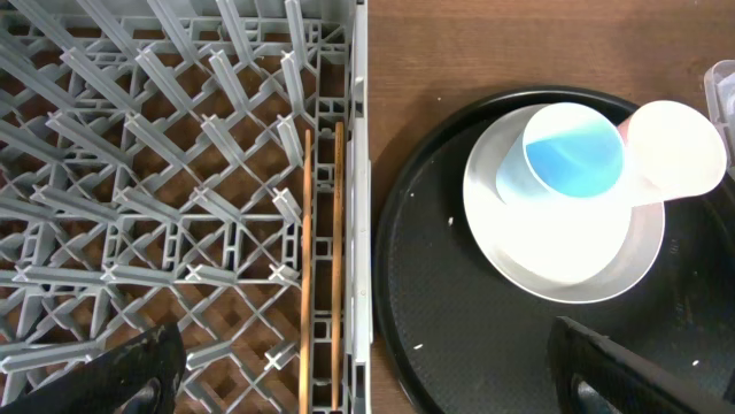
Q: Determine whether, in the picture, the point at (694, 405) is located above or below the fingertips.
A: Below.
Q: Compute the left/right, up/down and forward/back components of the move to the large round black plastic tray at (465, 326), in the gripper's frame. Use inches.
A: Right: 3.3 in, down: 6.4 in, forward: 6.9 in.
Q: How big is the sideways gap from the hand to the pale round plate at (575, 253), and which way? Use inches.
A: Right: 7.6 in.
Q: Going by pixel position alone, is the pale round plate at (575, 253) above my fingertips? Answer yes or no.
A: Yes.
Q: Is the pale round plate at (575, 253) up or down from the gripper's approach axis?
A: Down.
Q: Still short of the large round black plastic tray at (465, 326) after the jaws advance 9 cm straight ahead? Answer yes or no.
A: Yes.
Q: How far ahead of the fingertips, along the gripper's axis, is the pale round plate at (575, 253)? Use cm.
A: 21.9 cm.
